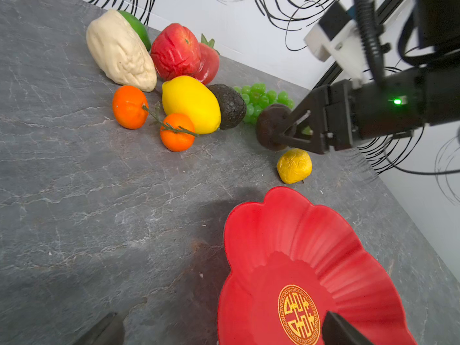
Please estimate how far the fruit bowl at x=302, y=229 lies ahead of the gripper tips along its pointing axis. 174 mm or so.
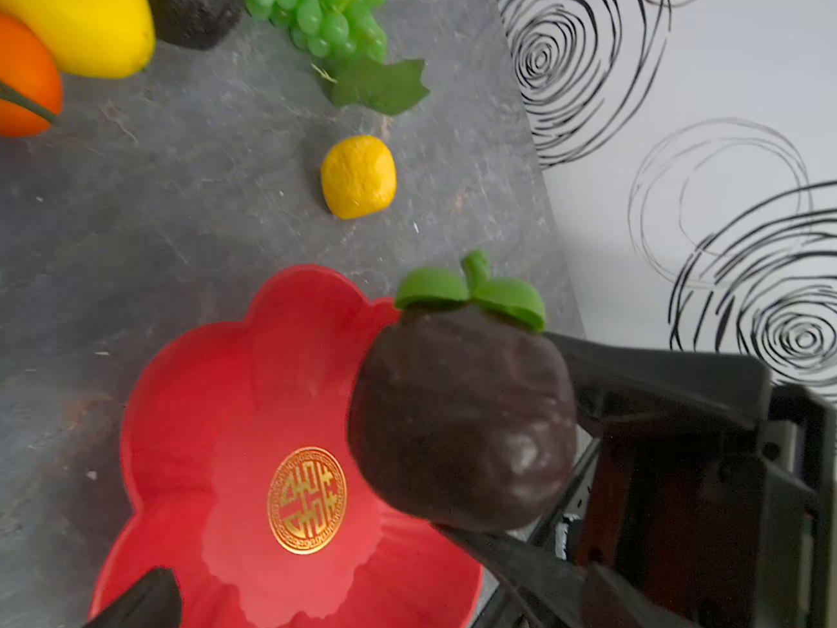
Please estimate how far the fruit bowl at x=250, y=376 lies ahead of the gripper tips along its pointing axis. 148 mm or so.
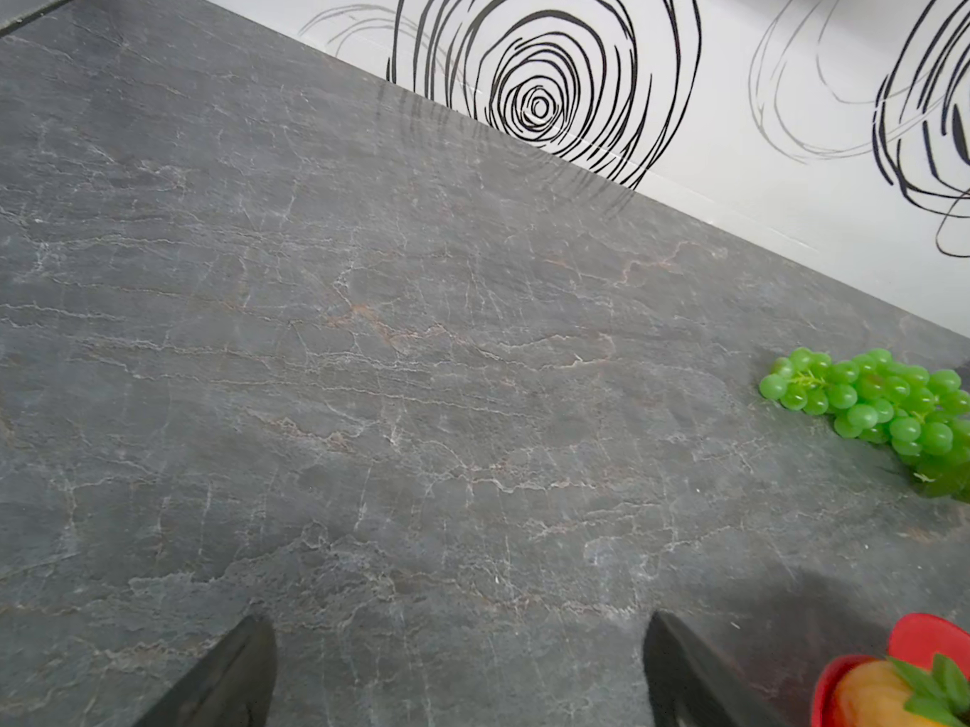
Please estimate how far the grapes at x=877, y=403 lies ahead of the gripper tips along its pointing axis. 257 mm or so.
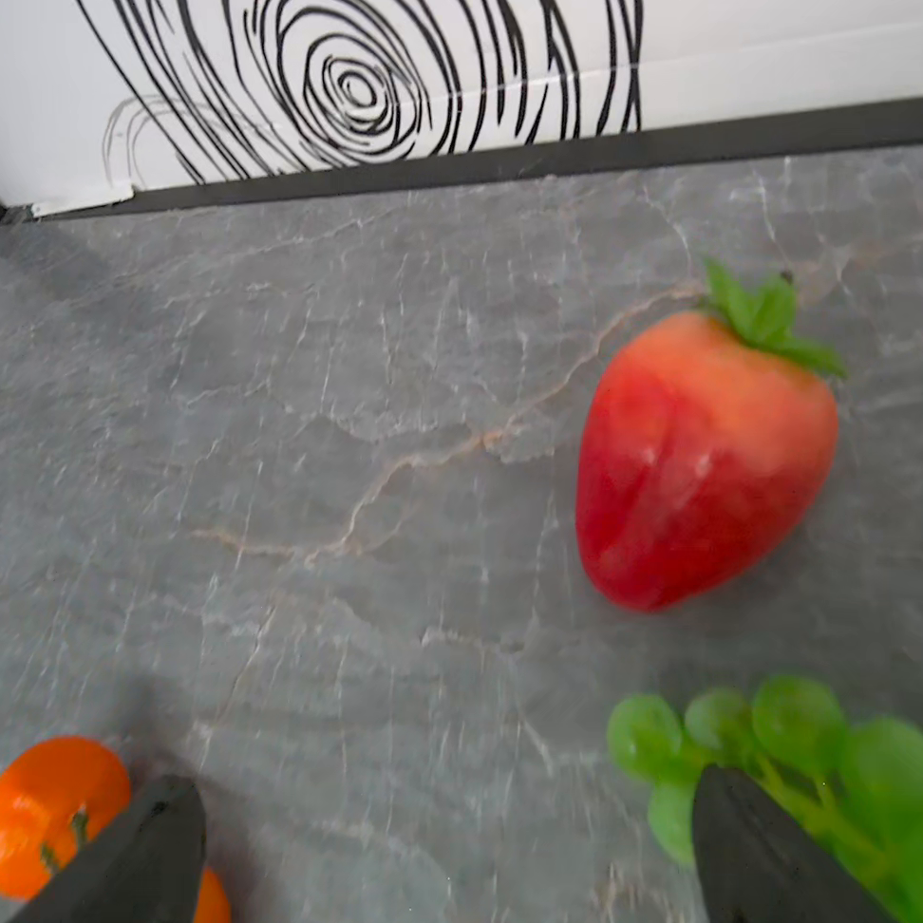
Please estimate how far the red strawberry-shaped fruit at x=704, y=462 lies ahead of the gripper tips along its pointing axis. 66 mm or so.
